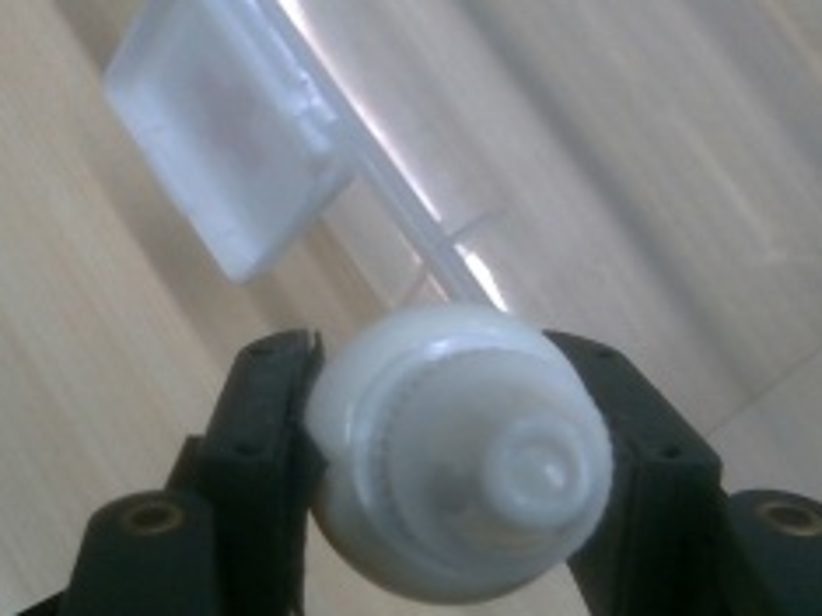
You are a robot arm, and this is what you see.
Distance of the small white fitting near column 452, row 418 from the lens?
0.073 m

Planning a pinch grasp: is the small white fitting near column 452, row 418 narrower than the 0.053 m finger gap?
yes

